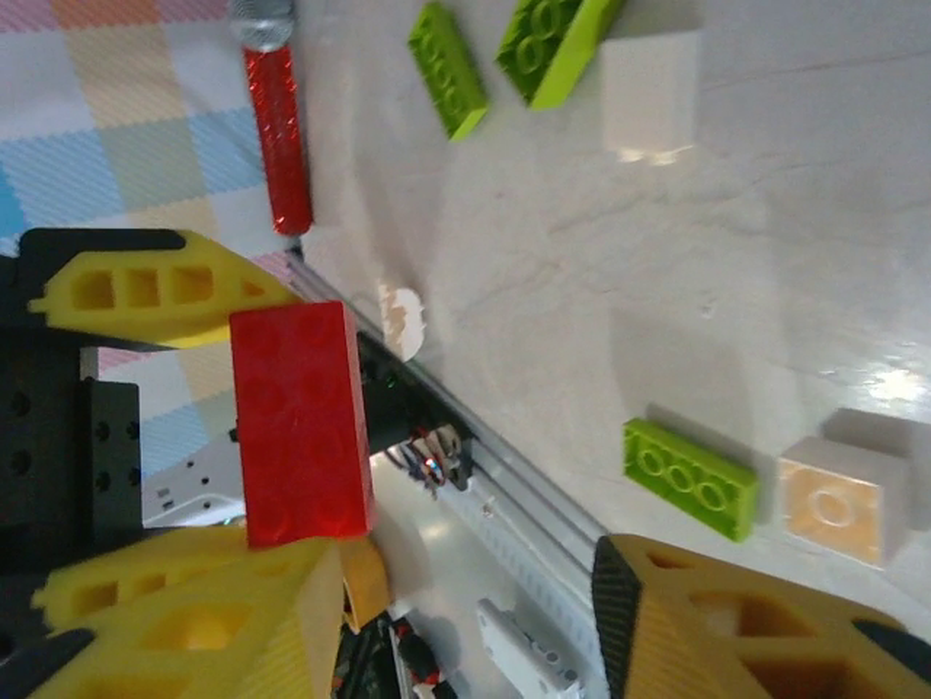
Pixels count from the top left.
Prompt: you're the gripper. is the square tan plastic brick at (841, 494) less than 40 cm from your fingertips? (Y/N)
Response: Y.

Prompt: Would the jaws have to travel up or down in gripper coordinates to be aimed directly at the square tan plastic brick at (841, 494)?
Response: Down.

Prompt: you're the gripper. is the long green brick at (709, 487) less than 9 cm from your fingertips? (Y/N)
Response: N.

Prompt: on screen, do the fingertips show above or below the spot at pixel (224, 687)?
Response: Above.

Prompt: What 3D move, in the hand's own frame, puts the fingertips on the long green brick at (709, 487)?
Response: Right by 10.7 cm, down by 9.0 cm and forward by 12.9 cm.

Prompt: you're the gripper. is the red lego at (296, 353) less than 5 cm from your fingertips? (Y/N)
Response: N.

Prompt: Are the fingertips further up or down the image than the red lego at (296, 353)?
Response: Down.

